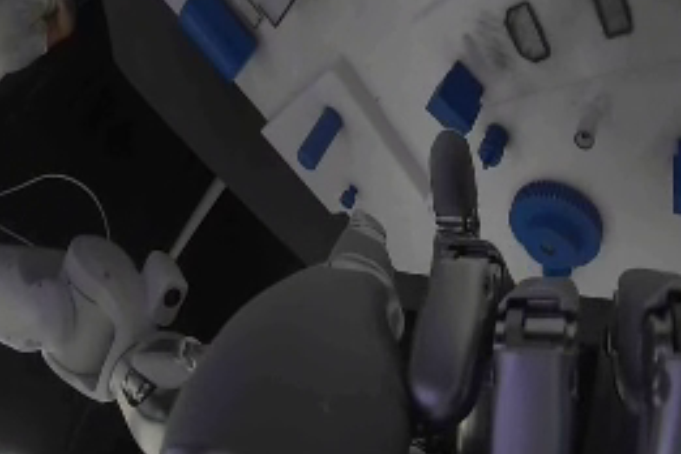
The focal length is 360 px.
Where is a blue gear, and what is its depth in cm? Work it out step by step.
Position in the image: (557, 225)
Edges: (526, 186), (588, 263)
Apparent span = sqrt((588 - 526)^2 + (263 - 186)^2) = 99 px
Physical span: about 5.8 cm
Depth = focal length * physical span / apparent span = 360 * 5.8 / 99 = 21.1 cm
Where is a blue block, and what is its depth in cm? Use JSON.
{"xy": [223, 37], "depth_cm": 22.8}
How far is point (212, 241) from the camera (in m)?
1.470
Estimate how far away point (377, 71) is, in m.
0.215
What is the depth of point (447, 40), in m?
0.161
